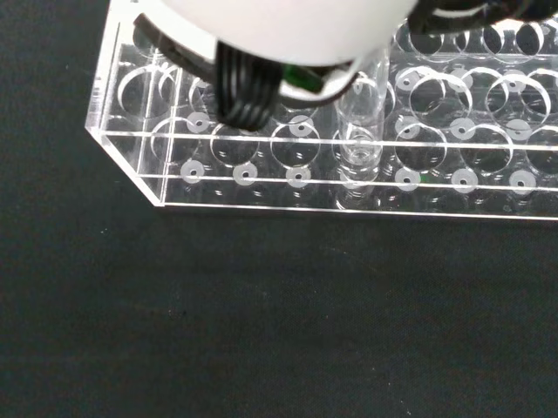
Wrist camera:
Query: How far are the rack @ (261, 178) and the point at (293, 176) from each other (millimeters)?
Result: 14 millimetres
Query: What depth would a depth sensor at the camera report for the rack @ (261, 178) (millimeters)?
Result: 237 millimetres
Query: Distance of the point at (212, 254) from the lens (millimeters)?
Result: 229 millimetres
Query: Estimate how far the point at (199, 380) lies from the point at (212, 254) in the physical scene. [millimeters]
Result: 52 millimetres
